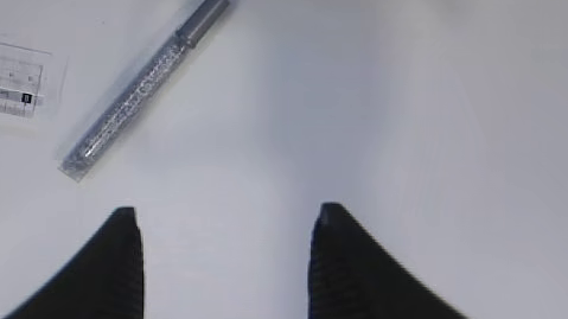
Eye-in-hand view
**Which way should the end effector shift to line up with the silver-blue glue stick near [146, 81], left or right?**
Going by the photo, left.

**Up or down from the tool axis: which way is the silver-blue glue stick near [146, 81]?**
You'd move down.

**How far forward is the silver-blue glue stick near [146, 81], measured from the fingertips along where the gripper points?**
That'd be 7.5 in.

